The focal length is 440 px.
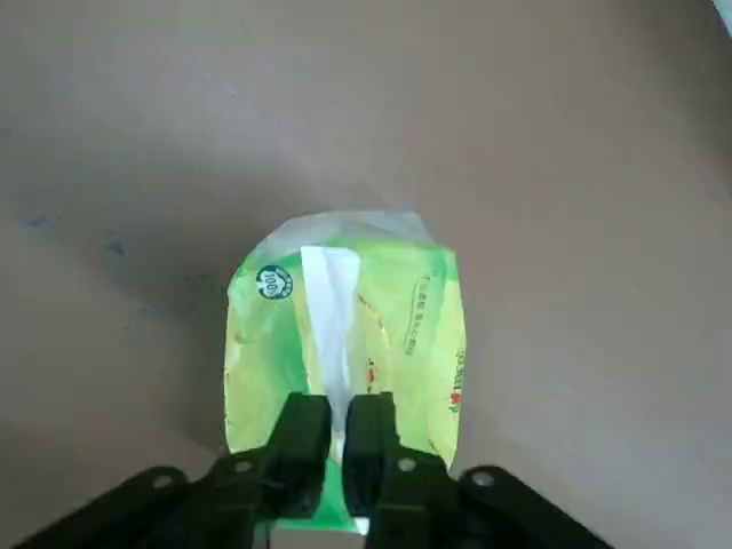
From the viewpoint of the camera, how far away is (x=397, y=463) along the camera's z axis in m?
0.102

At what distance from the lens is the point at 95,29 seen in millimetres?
183

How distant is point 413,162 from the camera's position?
22.5 centimetres

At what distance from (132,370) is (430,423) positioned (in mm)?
147

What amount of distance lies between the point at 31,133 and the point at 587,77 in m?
0.271

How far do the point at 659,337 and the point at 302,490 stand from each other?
0.271 metres

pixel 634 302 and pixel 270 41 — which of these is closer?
pixel 270 41

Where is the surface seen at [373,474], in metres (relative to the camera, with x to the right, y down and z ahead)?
(0.001, 0.049, 0.111)

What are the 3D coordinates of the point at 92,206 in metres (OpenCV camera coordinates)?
(-0.124, -0.033, 0.196)

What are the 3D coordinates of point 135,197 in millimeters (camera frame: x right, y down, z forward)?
(-106, -37, 199)

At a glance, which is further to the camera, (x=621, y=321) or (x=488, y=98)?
(x=621, y=321)

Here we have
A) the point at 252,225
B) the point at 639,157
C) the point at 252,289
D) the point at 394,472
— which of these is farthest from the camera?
the point at 639,157

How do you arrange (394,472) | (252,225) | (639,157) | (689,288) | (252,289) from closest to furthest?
(394,472) → (252,289) → (252,225) → (639,157) → (689,288)

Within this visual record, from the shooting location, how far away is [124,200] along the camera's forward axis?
198 millimetres

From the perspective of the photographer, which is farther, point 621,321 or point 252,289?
point 621,321

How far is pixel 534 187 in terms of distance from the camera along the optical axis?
0.243m

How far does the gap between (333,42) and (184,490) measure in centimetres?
19.3

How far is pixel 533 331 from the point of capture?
0.262 meters

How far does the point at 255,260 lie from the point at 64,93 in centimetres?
10.8

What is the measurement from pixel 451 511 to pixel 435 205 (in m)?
0.169

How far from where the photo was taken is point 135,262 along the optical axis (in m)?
0.204

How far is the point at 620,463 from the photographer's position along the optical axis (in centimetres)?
29.8

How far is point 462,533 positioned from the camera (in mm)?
88
